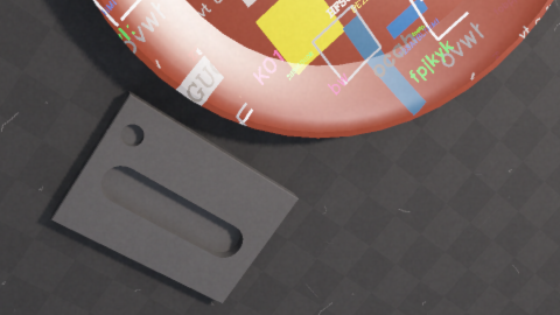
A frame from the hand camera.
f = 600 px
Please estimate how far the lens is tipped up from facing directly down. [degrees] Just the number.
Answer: 25
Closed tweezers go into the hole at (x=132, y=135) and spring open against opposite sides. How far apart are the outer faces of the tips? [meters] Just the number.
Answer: 0.011
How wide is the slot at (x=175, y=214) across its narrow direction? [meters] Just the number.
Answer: 0.019
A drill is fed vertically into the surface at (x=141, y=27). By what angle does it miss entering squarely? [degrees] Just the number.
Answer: 29
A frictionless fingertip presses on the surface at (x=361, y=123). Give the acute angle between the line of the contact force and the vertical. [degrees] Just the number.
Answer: 37
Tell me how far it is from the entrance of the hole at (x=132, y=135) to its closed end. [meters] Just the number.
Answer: 0.004
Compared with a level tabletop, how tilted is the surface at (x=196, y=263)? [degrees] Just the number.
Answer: 0
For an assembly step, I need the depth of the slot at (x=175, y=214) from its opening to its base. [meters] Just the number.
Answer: 0.007
